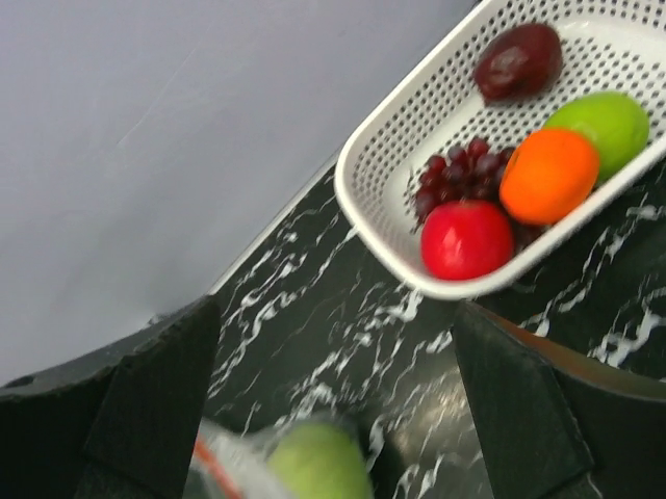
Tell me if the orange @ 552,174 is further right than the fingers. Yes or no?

Yes

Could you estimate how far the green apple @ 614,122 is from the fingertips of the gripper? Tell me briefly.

The gap is 305 mm.

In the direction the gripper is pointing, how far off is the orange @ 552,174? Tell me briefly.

About 159 mm along the axis.

